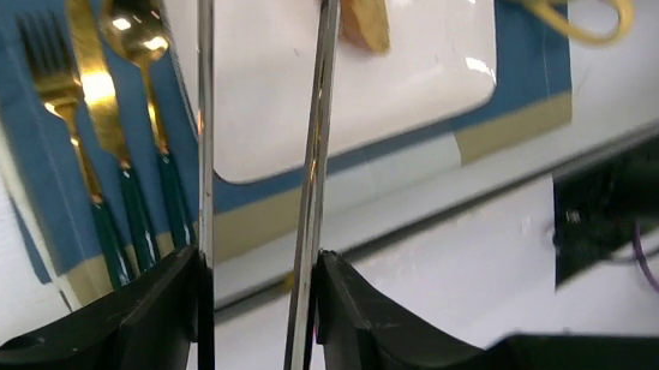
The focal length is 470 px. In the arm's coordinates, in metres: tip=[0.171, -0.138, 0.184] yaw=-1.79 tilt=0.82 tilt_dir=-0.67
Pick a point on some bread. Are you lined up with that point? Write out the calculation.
Bread: pixel (364, 9)
Going straight down, the gripper lands at: (153, 191)
Offset right in the image ~ 0.119 m
Offset up in the image ~ 0.114 m
Image right, in the arm's axes = (cos(yaw), sin(yaw)) = (cos(-1.79), sin(-1.79)) = (-0.217, -0.976)
Image up, in the arm's axes = (-sin(yaw), cos(yaw)) = (0.976, -0.217)
Move = offset right * image right + offset up * image up = 0.119 * (-0.217, -0.976) + 0.114 * (0.976, -0.217) = (0.085, -0.141) m
Goal = tip + move = (0.171, -0.138) + (0.085, -0.141) = (0.256, -0.279) m
Length of the move = sqrt(0.085**2 + (-0.141)**2) = 0.165 m
Lined up (within 0.02 m)? 0.165 >= 0.02, so no
